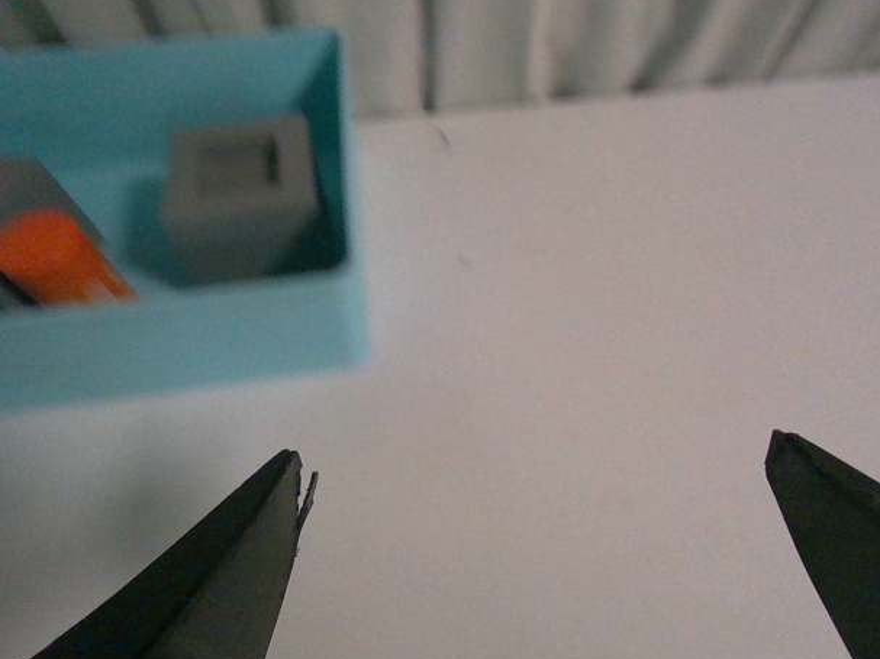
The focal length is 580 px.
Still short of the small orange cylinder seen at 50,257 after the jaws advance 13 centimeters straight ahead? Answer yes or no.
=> Yes
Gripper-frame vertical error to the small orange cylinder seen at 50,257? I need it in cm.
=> Move 6.2 centimeters down.
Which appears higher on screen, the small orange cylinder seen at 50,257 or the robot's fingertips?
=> The small orange cylinder seen at 50,257 is higher in the image.
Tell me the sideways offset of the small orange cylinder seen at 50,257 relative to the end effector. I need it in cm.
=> About 25.0 centimeters left, I think.
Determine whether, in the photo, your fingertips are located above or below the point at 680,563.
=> In the photo, the fingertips are above the point at 680,563.
